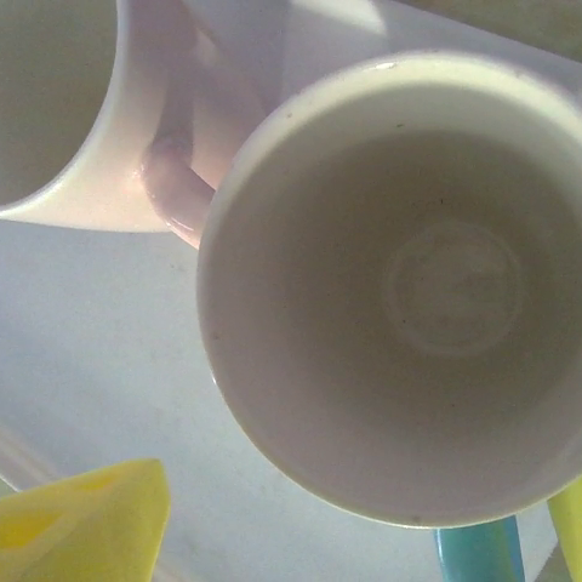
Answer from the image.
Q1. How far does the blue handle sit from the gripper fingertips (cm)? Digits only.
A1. 2.7

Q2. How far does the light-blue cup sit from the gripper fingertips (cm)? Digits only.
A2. 9.8

